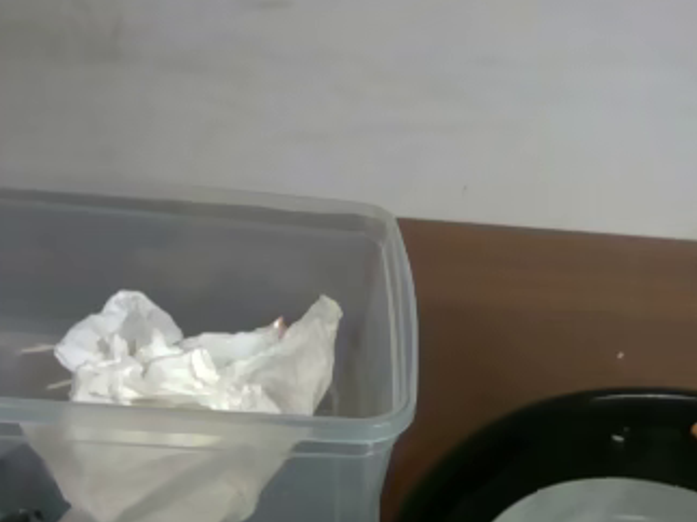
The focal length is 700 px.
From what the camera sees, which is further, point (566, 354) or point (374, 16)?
point (374, 16)

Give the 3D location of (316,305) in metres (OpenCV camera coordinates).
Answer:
(-0.017, 0.024, 0.385)

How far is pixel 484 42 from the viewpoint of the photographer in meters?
0.570

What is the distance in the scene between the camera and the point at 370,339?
35.4 centimetres

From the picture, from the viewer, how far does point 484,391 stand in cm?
41.4

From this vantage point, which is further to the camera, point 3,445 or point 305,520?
point 305,520

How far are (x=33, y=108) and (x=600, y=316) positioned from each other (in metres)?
0.472

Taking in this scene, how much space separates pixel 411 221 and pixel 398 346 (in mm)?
371

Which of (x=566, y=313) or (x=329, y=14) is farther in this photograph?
(x=329, y=14)

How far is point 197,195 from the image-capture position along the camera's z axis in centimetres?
38.2

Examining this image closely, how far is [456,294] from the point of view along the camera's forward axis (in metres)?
0.519

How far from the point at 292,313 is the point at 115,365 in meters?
0.109

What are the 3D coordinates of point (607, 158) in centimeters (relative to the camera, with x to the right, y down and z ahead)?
(23.3, -9.2, 61.8)

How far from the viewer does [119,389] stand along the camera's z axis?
317 millimetres

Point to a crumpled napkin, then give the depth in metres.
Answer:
(195,365), 0.332 metres

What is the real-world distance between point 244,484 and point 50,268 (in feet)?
0.709

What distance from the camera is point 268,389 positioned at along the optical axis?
0.340 metres

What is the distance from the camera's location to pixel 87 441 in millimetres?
223
